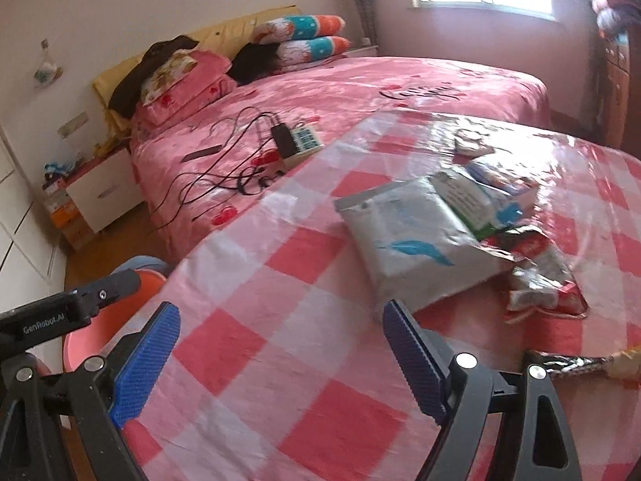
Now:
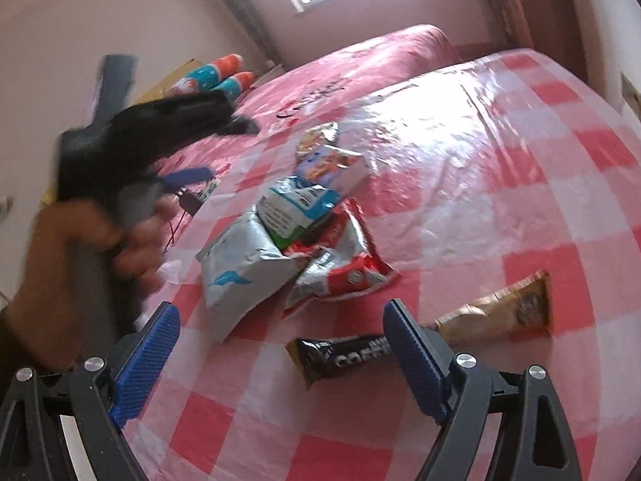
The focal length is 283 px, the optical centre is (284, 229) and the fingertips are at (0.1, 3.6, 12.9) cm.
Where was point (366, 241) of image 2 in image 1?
[568, 271]
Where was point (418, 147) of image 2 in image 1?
[571, 202]
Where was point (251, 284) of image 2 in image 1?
[452, 267]
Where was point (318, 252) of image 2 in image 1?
[523, 261]
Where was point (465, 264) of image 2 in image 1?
[609, 320]
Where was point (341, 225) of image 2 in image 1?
[540, 243]
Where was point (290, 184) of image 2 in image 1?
[470, 175]
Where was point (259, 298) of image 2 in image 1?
[456, 287]
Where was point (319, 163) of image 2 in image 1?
[498, 169]
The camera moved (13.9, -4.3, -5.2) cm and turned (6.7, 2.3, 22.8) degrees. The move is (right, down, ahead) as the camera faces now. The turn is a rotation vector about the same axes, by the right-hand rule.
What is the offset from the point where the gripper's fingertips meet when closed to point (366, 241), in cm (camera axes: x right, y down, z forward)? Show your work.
In image 1: (568, 271)
Lens distortion: too large to triangulate
Depth ≈ 17.9 cm
Right of the camera ≈ 5.4 cm
Down from the camera ≈ 0.8 cm
Offset = (right, down, depth) − fingertips = (5.4, 0.8, 17.9) − (0.1, 3.6, 12.9) = (5.3, -2.8, 5.0) cm
Would closing now pinch that exact spot? no
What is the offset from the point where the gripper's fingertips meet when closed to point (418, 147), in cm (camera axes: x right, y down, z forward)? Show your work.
In image 1: (571, 202)
Lens distortion: too large to triangulate
Depth ≈ 25.6 cm
Right of the camera ≈ 13.6 cm
Down from the camera ≈ -8.3 cm
Offset = (right, down, depth) − fingertips = (13.6, -8.3, 25.6) − (0.1, 3.6, 12.9) = (13.5, -11.9, 12.7) cm
Would closing now pinch that exact spot? no
